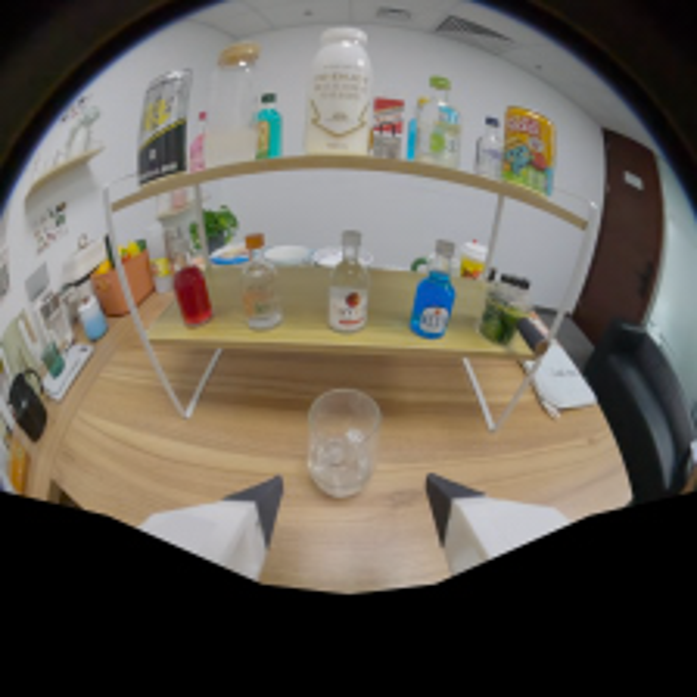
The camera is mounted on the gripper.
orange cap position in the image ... (256, 241)
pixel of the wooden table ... (157, 437)
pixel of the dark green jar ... (502, 312)
